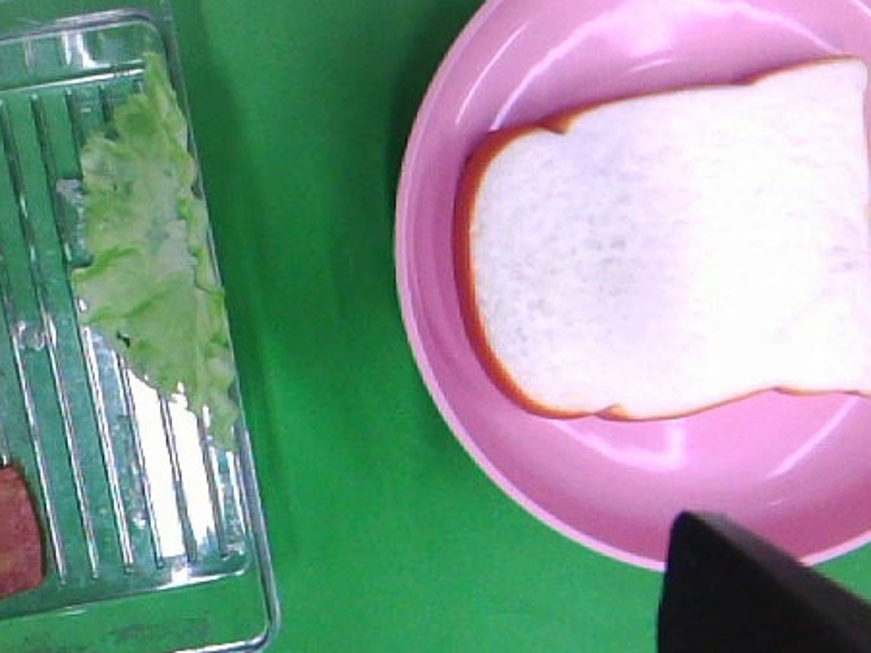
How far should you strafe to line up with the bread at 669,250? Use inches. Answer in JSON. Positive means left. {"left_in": -4.4}
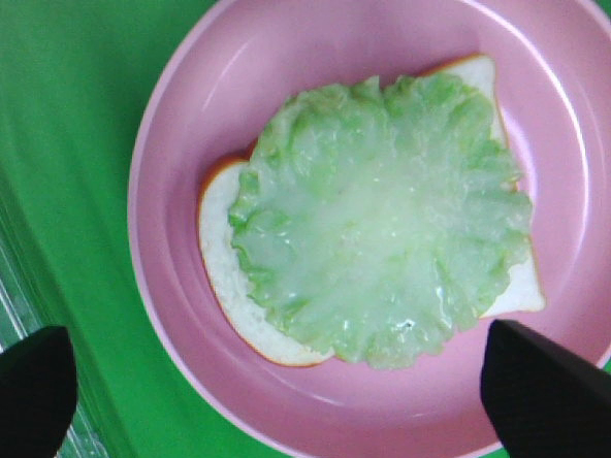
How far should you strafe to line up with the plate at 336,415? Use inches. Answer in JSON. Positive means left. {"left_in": -1.1}
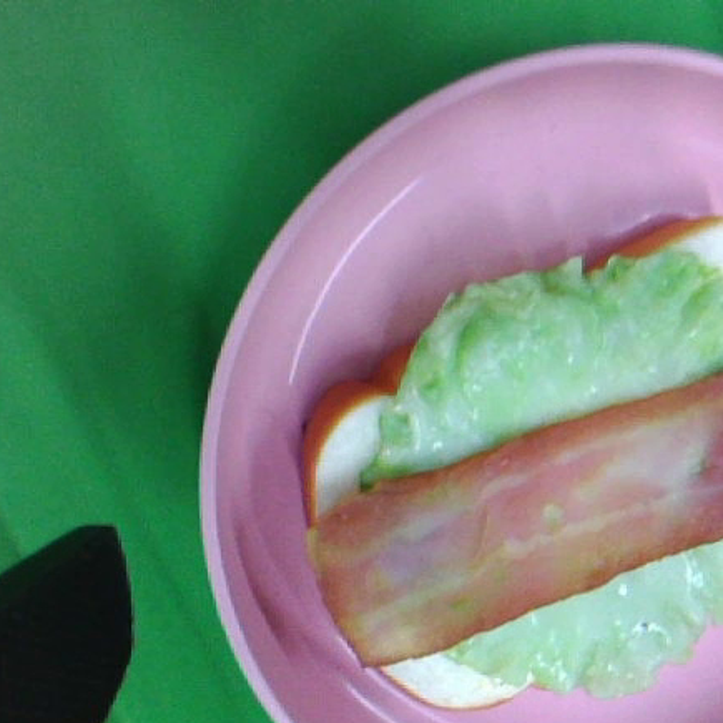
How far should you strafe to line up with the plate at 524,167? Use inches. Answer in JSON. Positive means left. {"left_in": -0.8}
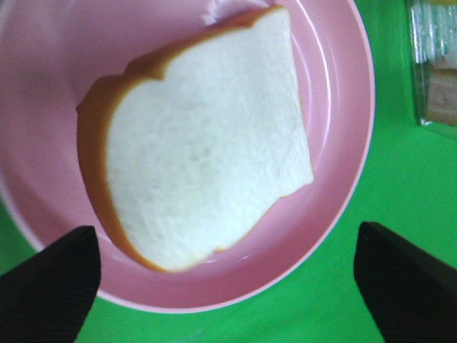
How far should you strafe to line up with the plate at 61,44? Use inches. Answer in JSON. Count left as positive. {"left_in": 2.9}
